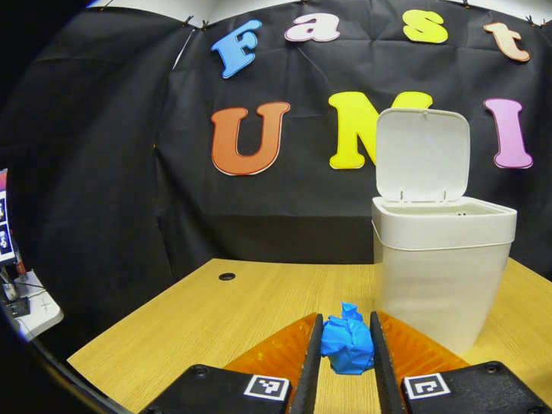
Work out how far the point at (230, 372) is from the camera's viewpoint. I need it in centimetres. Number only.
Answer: 6.9
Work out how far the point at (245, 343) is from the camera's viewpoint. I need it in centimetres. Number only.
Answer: 36.5
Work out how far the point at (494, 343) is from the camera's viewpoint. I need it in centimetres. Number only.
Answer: 21.6
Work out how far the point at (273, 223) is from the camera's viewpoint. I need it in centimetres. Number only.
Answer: 77.1
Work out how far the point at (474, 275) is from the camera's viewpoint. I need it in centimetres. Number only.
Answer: 20.0
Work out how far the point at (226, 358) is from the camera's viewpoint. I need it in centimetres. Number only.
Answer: 32.6
